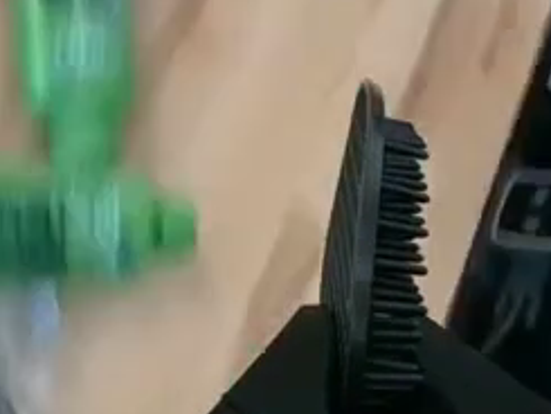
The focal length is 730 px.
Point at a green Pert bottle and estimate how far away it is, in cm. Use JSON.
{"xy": [1, 221], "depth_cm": 21.8}
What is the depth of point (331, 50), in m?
0.345
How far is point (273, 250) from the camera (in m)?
0.323
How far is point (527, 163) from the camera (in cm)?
46.9
